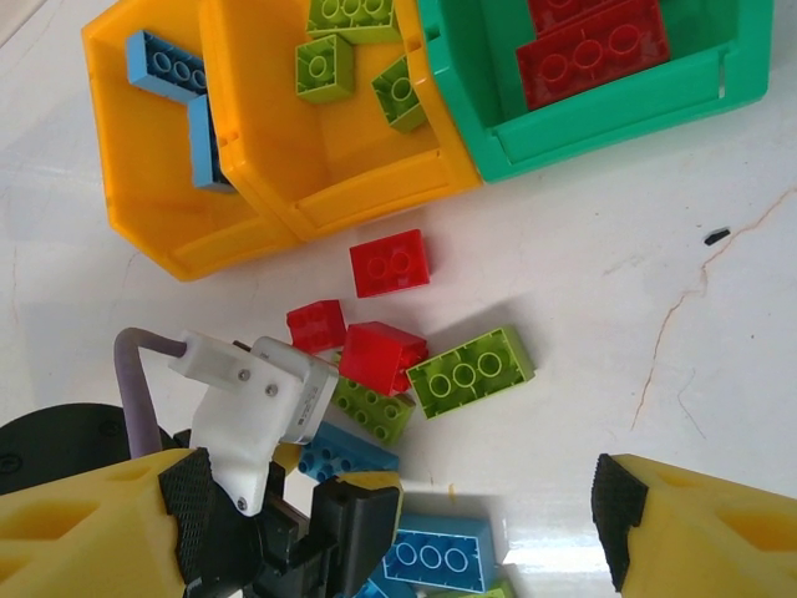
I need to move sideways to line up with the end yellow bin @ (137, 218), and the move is 18.2 centimeters to the left.
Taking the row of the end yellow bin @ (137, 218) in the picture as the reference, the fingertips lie below it.
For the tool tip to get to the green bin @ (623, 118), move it 9.7 centimeters to the right, 4.7 centimeters up and 15.8 centimeters forward.
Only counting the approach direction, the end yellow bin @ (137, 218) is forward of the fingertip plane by 25.4 centimeters.
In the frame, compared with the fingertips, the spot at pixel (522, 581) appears lower.
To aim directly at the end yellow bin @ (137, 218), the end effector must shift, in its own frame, down.
